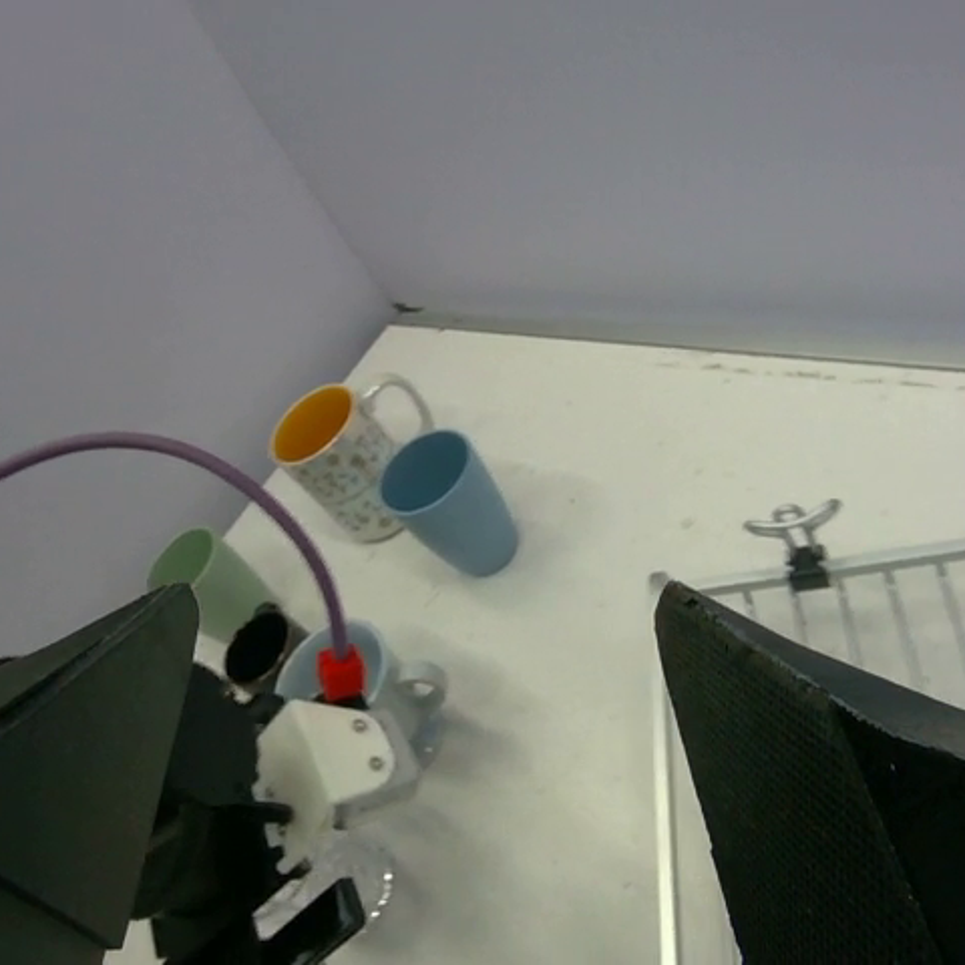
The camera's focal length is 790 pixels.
### In the camera view, which horizontal direction from the gripper is the dish rack @ (941, 618) in?
Right

### Estimate from the photo: is the light blue cup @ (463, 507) more than 600mm from the gripper's fingertips in a straight line?
No

